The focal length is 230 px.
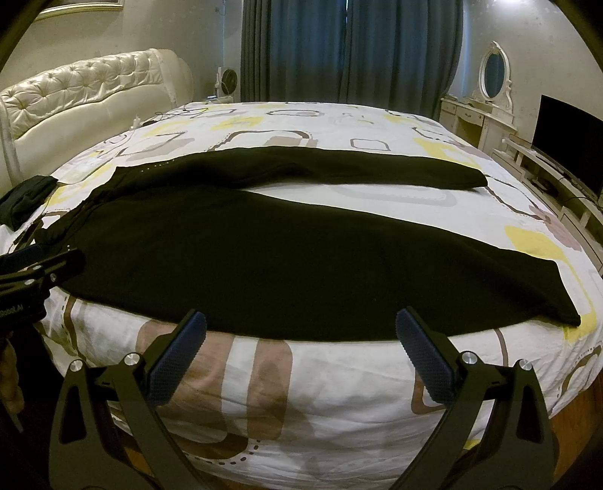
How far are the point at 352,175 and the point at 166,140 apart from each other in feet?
2.148

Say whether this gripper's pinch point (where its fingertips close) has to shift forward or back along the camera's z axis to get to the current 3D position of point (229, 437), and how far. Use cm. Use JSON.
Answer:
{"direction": "back", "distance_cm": 2.5}

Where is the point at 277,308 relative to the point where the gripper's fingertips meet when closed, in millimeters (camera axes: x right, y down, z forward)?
(-20, 14, 46)

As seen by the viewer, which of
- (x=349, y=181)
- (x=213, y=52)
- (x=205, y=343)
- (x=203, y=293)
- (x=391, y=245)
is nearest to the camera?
(x=205, y=343)

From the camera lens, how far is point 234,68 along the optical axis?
231.7 centimetres

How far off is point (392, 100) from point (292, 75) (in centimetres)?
131.6

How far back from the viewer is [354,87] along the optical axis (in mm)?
2404

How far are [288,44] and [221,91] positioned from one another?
1051mm

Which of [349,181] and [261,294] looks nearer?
[261,294]

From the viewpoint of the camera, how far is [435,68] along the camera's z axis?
201.1 centimetres

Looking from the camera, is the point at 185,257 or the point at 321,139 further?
the point at 321,139

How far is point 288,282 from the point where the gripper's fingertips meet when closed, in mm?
68

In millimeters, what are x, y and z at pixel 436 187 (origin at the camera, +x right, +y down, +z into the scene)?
(253, -105, 379)

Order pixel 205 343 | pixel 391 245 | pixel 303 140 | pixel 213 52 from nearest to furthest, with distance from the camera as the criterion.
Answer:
pixel 205 343 → pixel 391 245 → pixel 303 140 → pixel 213 52

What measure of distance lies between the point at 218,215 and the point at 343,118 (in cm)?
84.1

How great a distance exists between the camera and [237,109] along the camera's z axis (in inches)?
46.11

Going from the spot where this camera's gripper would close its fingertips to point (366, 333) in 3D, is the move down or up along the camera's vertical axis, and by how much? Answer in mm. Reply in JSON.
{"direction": "down", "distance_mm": 30}

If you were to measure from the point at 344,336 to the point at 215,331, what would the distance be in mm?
97

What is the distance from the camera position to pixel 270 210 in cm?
27.7

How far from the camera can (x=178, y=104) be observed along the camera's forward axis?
1305mm

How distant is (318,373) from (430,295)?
0.402 feet

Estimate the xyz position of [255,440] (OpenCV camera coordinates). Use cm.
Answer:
(-2.9, 12.2, 10.3)

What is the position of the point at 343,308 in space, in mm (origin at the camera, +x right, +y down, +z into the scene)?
(32, 51, 176)

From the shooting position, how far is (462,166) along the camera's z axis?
1.325ft

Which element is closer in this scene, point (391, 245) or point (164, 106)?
point (391, 245)

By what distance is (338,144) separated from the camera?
21.47 inches

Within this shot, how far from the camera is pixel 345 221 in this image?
264 millimetres
